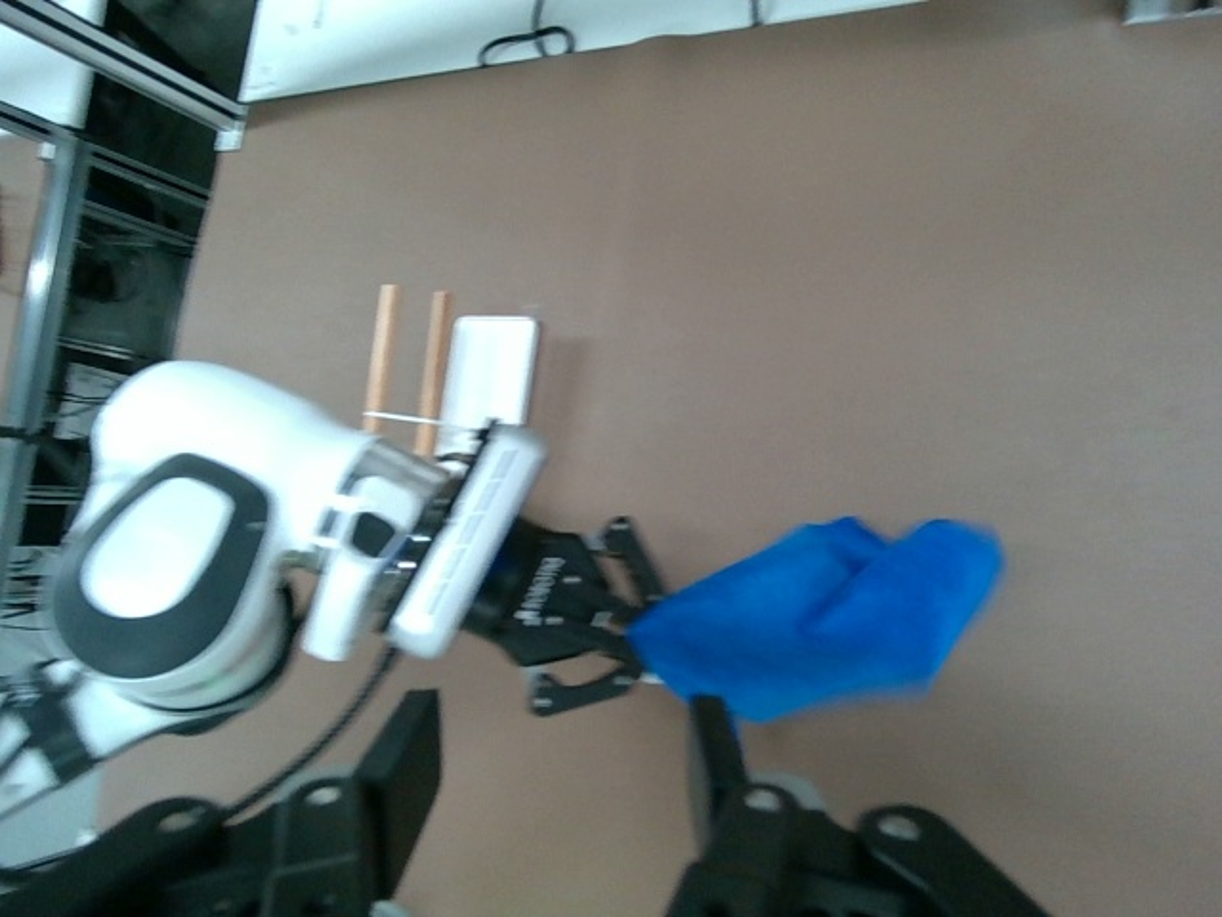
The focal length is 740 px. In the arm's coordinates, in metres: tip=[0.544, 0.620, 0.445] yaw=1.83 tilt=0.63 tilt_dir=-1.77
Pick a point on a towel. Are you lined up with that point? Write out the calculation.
Towel: at (821, 619)
Where the gripper would land if lowered vertically: (881, 630)
Gap right in the picture ≈ -0.029 m
Gap up in the picture ≈ 0.005 m
Picture right, in the arm's axes = (cos(yaw), sin(yaw)) = (cos(1.83), sin(1.83)) = (-0.256, 0.967)
Picture up, in the arm's axes = (-sin(yaw), cos(yaw)) = (-0.967, -0.256)
Move = gap right * picture right + gap up * picture up = -0.029 * (-0.256, 0.967) + 0.005 * (-0.967, -0.256) = (0.003, -0.029) m
Target = tip + move = (0.544, 0.620) + (0.003, -0.029) = (0.547, 0.591) m
Distance to move = sqrt(0.003^2 + (-0.029)^2) = 0.029 m
Lined up (within 0.02 m)? 0.029 >= 0.02, so no
